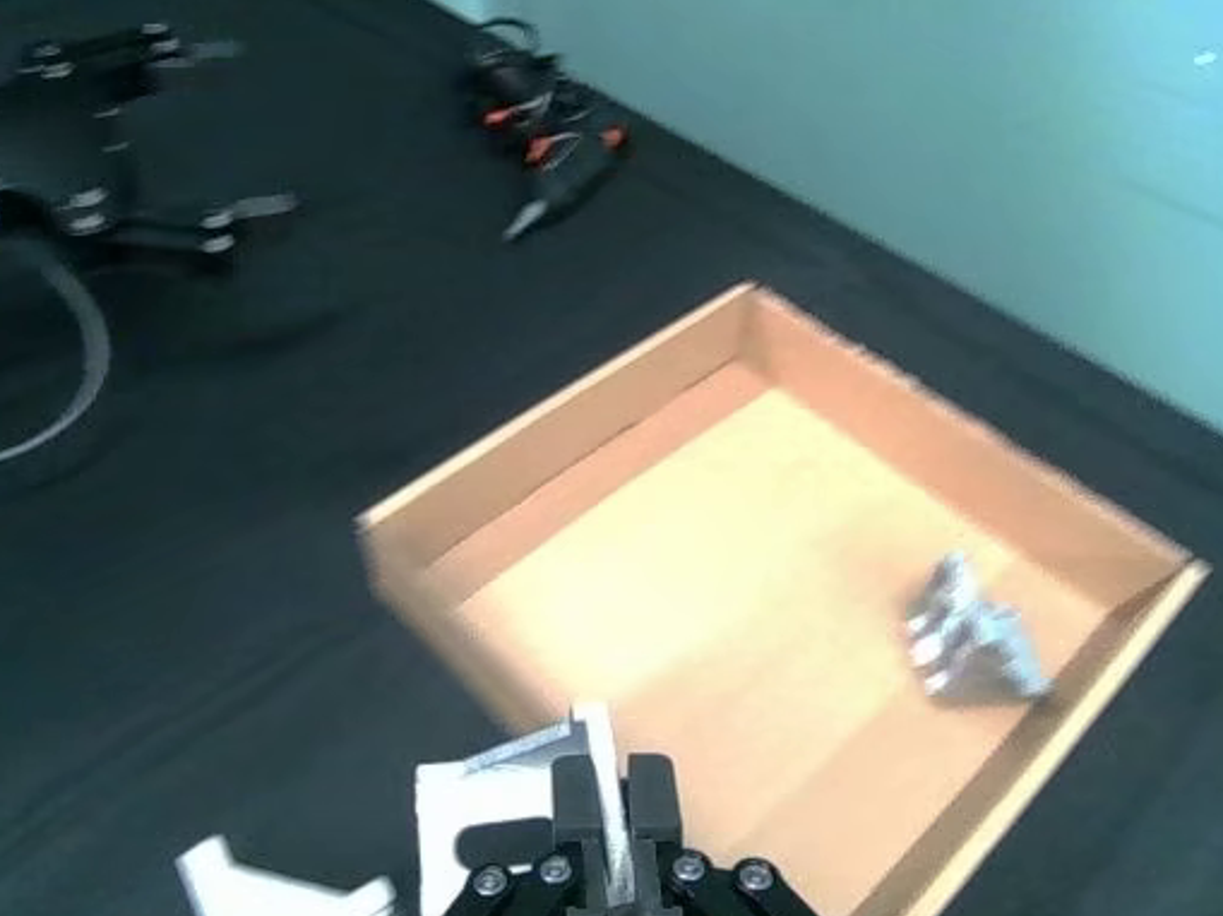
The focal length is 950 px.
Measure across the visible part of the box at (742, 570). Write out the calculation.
Physical span ~ 20.2 cm
Edges: (514, 420), (1050, 773)
Apparent span = sqrt((1050 - 514)**2 + (773 - 420)**2) = 642 px
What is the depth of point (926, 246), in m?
0.800
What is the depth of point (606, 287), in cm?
47.1
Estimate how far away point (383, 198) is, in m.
0.517
